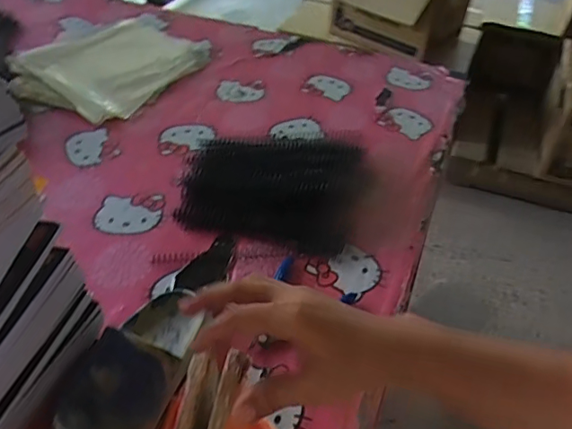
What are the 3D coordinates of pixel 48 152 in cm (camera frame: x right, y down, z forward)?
(-32.3, -8.5, 71.1)

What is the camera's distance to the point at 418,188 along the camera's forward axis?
68.4 centimetres

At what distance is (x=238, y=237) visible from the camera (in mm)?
606

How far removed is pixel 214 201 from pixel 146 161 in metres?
0.15

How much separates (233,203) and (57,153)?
0.899 ft

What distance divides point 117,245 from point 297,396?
349mm

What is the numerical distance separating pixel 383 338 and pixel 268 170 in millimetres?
354

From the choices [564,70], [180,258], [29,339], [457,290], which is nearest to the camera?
[29,339]

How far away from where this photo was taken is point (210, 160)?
2.140 ft

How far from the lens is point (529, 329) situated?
1.66m

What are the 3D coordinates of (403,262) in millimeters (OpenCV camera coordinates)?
(133, 54, 591)

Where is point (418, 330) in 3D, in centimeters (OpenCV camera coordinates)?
(8.8, 7.7, 34.6)

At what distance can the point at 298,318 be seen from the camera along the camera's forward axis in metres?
0.32

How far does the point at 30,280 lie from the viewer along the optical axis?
1.406 ft

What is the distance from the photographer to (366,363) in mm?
330

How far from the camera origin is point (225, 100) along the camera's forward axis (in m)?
0.84

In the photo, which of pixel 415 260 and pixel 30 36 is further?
pixel 30 36

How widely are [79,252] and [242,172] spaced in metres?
0.21

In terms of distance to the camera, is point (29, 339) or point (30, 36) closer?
point (29, 339)

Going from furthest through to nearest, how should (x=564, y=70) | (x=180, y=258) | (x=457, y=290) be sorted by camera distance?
(x=564, y=70) → (x=457, y=290) → (x=180, y=258)

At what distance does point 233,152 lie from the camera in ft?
2.21

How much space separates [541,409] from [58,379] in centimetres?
37.1

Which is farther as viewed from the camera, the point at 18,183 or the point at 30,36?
the point at 30,36
